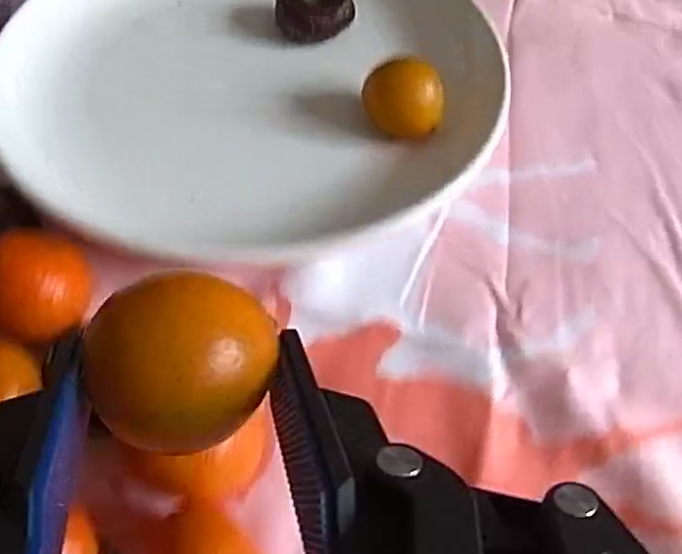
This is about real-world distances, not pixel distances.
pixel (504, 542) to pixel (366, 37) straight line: 29 centimetres
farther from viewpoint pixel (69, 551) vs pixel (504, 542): Pixel (69, 551)
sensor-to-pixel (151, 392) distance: 10 centimetres
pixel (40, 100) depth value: 26 centimetres
